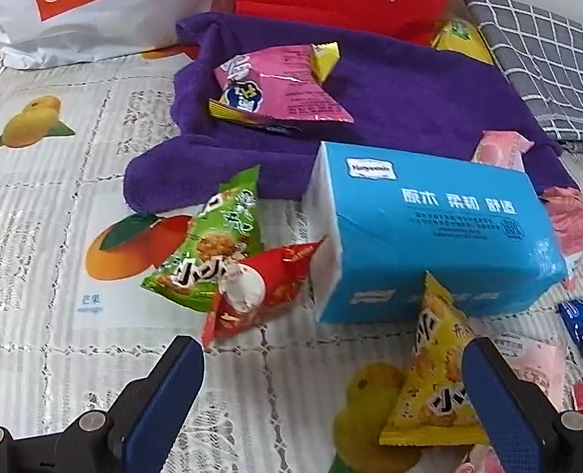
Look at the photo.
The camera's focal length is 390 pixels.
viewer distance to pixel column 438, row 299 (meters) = 0.170
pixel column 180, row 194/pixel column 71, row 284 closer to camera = pixel column 71, row 284
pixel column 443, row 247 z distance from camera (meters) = 0.183
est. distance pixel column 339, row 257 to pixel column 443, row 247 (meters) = 0.055
